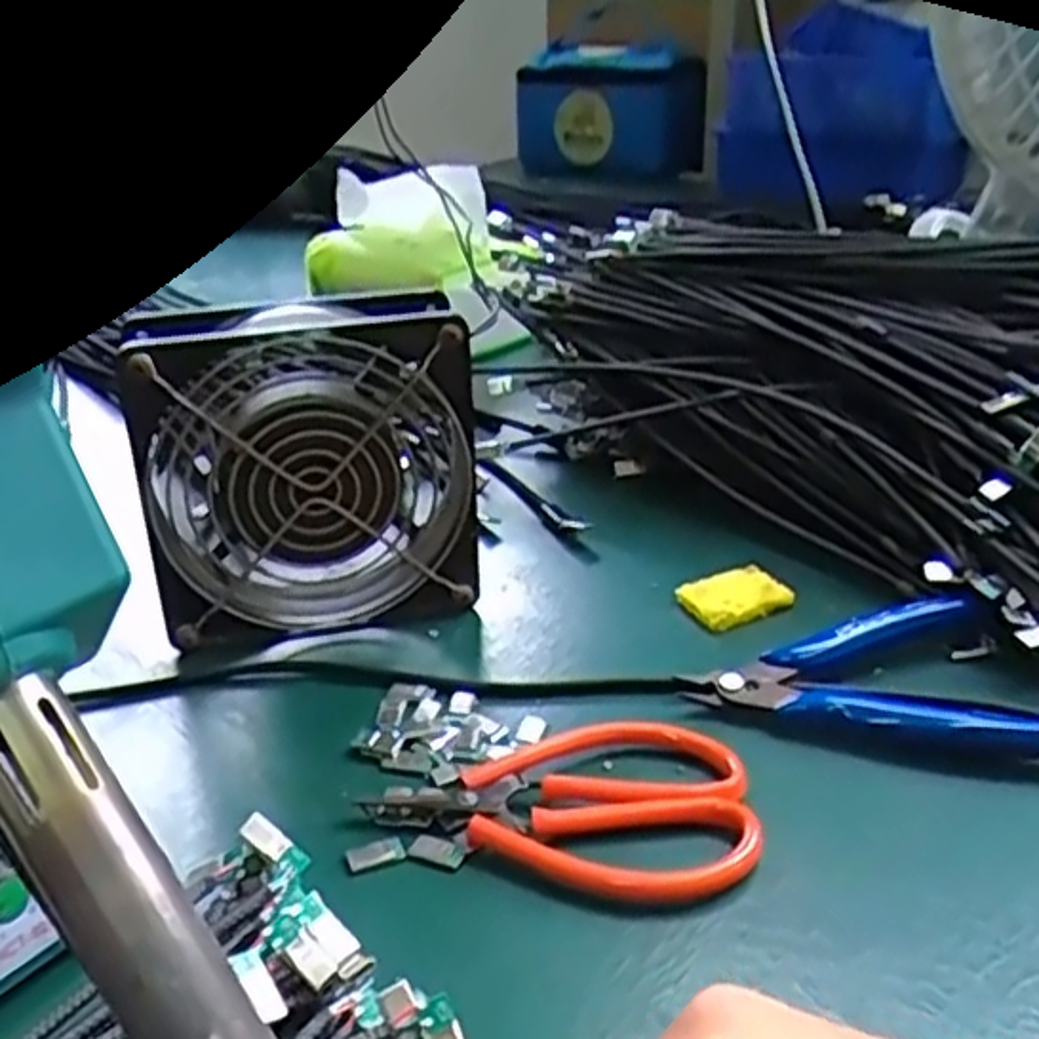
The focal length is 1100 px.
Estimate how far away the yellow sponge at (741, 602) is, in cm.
43.0
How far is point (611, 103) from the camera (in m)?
1.269
